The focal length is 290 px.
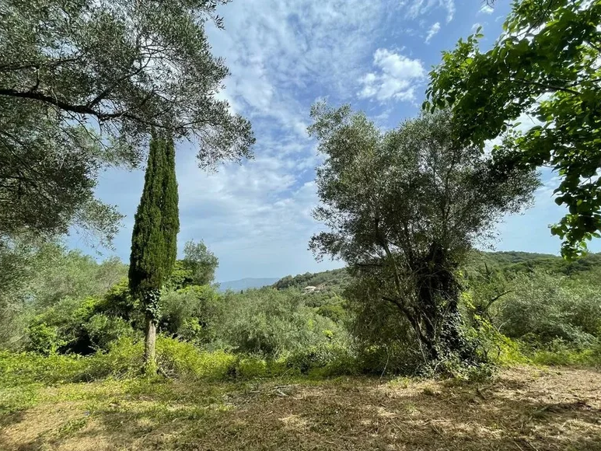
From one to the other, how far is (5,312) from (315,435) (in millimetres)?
9516

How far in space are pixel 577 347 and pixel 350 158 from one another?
32.5 ft

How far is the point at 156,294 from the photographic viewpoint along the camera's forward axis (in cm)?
945

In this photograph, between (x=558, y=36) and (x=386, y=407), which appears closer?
(x=558, y=36)

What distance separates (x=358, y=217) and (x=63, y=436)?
6.48 metres

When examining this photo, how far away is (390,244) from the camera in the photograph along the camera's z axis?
23.9ft

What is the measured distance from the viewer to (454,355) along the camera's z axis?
244 inches

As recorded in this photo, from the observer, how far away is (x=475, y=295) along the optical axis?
791 centimetres

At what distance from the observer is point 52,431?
3869mm

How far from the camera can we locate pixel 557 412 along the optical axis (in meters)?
3.79

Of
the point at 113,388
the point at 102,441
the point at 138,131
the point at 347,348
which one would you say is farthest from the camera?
the point at 347,348

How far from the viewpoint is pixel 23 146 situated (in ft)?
13.0

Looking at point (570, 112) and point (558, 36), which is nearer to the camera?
point (558, 36)

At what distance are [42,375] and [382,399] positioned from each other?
30.3ft

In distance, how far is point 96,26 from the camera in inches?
119

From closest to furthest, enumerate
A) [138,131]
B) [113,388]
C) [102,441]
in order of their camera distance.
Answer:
1. [102,441]
2. [138,131]
3. [113,388]

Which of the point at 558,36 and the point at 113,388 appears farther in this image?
the point at 113,388

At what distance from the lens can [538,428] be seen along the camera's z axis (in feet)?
10.9

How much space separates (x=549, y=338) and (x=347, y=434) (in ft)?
37.0

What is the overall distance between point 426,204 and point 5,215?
26.1ft

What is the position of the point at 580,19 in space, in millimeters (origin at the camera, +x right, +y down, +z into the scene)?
(2284, -1676, 2339)

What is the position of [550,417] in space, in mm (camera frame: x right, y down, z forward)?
(3155, 2422, 3612)

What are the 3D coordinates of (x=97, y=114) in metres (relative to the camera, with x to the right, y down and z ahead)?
(-2.59, -1.41, 3.64)
